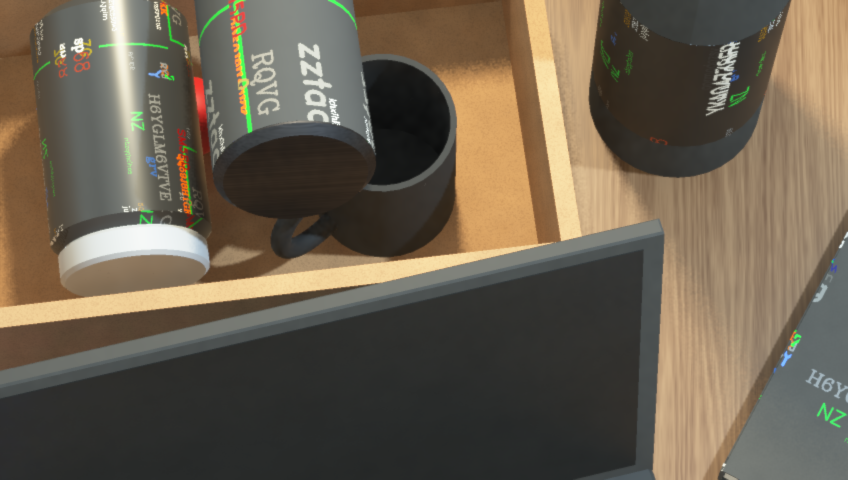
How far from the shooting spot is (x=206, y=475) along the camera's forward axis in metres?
1.196

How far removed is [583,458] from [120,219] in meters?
0.244

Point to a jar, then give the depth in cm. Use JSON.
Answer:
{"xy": [120, 146], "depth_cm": 125.7}

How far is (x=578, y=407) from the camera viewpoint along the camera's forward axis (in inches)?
48.29

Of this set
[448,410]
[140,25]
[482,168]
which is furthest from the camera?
[482,168]

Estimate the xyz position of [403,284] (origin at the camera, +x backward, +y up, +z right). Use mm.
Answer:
(-1111, -18, -8)

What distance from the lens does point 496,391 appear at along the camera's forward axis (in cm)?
119.6

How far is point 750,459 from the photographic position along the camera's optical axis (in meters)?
1.295

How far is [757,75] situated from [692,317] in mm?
133

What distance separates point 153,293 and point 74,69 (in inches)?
4.97

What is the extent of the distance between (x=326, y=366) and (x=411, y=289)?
59mm

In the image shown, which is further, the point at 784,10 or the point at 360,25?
the point at 360,25

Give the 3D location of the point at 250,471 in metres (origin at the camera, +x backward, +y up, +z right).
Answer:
(-1.203, -0.103, -0.077)

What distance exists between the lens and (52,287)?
1.341 m

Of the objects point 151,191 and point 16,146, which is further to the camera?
point 16,146

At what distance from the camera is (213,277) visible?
1343 millimetres

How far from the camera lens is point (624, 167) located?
4.486ft

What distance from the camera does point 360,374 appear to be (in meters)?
1.154

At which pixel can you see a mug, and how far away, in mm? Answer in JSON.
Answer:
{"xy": [402, 154], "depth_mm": 1363}
